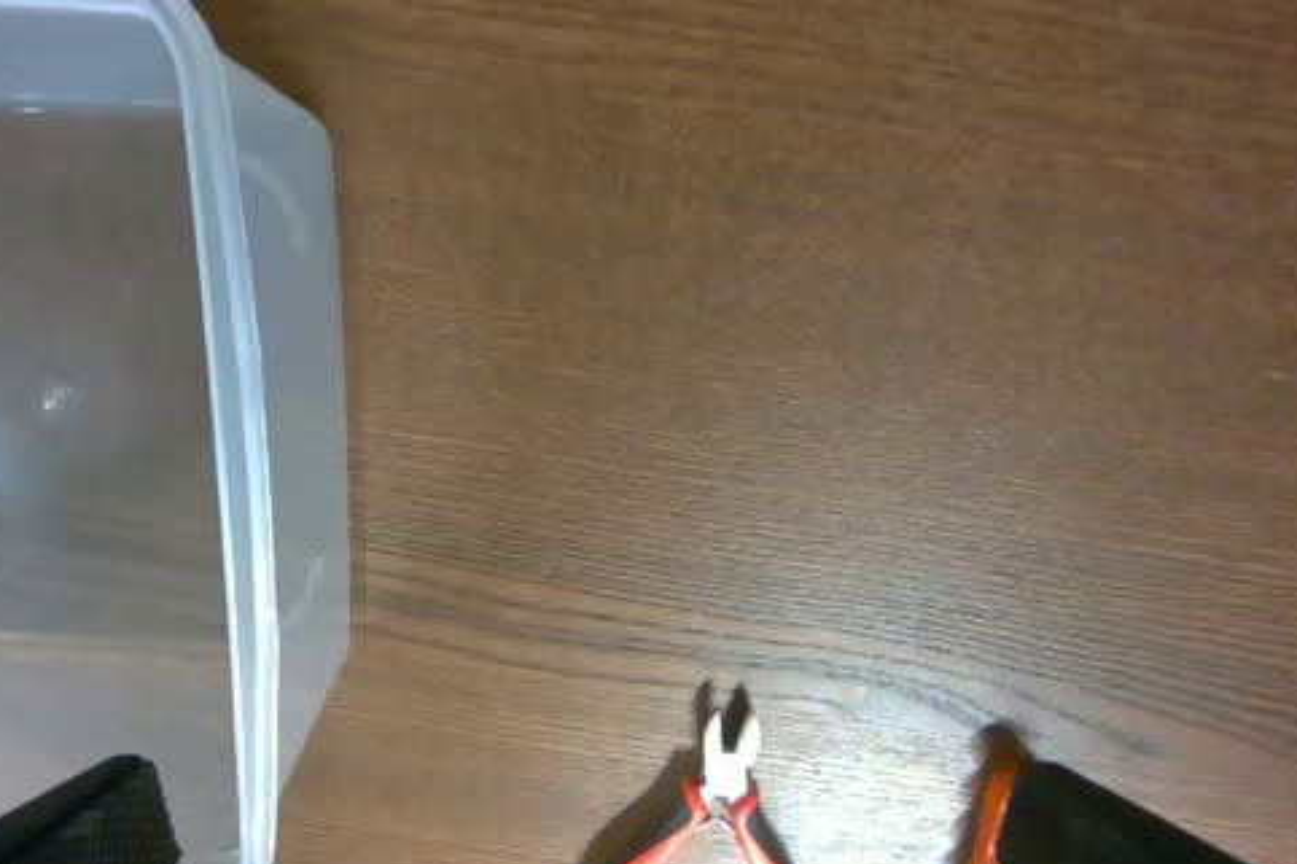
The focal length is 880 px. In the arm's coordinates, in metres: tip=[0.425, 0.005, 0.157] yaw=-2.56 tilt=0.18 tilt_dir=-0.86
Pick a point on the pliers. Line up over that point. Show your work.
Pliers: pixel (719, 795)
Where the gripper would land: (592, 460)
Offset right in the image: about 0.041 m
Offset up in the image: about -0.106 m
Image right, in the arm's axes = (cos(yaw), sin(yaw)) = (cos(-2.56), sin(-2.56)) = (-0.836, -0.549)
Image up, in the arm's axes = (-sin(yaw), cos(yaw)) = (0.549, -0.836)
Move = offset right * image right + offset up * image up = 0.041 * (-0.836, -0.549) + (-0.106) * (0.549, -0.836) = (-0.092, 0.066) m
Target = tip + move = (0.425, 0.005) + (-0.092, 0.066) = (0.333, 0.071) m
Length of the move = sqrt((-0.092)^2 + 0.066^2) = 0.113 m
Lined up to begin with (within 0.02 m)? 0.113 >= 0.02, so no
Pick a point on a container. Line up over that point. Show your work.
Container: pixel (36, 588)
Where the gripper would land: (592, 460)
Offset right in the image: about -0.176 m
Offset up in the image: about -0.045 m
Image right, in the arm's axes = (cos(yaw), sin(yaw)) = (cos(-2.56), sin(-2.56)) = (-0.836, -0.549)
Image up, in the arm's axes = (-sin(yaw), cos(yaw)) = (0.549, -0.836)
Move = offset right * image right + offset up * image up = -0.176 * (-0.836, -0.549) + (-0.045) * (0.549, -0.836) = (0.122, 0.134) m
Target = tip + move = (0.425, 0.005) + (0.122, 0.134) = (0.547, 0.139) m
Length of the move = sqrt(0.122^2 + 0.134^2) = 0.181 m
Lined up to begin with (within 0.02 m)? 0.181 >= 0.02, so no
